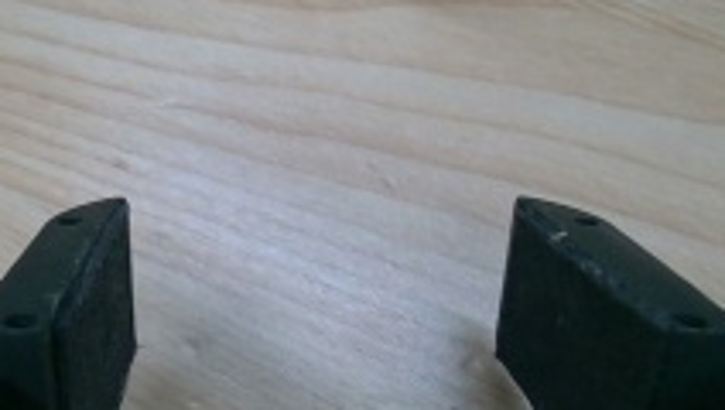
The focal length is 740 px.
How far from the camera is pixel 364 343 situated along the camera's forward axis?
4.51 inches

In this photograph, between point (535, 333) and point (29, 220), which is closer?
point (535, 333)

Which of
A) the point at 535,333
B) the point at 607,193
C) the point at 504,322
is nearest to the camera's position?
the point at 535,333

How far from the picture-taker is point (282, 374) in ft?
0.364

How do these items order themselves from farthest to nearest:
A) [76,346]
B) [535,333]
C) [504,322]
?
[504,322] → [535,333] → [76,346]

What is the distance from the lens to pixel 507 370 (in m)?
0.114

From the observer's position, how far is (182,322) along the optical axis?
0.114 meters

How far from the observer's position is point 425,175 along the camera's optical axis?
5.18 inches

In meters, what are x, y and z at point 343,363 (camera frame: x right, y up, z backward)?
(-0.003, -0.024, -0.112)

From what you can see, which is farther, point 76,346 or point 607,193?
point 607,193

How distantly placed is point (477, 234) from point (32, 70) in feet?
0.297

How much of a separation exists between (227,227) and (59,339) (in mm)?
61

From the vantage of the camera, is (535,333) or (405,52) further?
(405,52)

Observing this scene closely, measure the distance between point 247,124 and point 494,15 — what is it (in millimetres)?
55

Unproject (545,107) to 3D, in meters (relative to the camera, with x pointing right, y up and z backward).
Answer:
(0.032, 0.018, -0.141)

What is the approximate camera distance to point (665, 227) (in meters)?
0.129

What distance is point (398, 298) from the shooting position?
11.9 cm

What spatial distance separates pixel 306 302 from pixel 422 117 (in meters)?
0.042

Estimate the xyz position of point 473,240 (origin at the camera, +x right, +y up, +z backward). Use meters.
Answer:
(0.018, -0.006, -0.125)

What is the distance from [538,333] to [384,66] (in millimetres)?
71

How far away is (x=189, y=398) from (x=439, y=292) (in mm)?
43

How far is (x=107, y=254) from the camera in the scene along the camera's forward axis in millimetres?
80

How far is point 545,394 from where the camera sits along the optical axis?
0.087 m
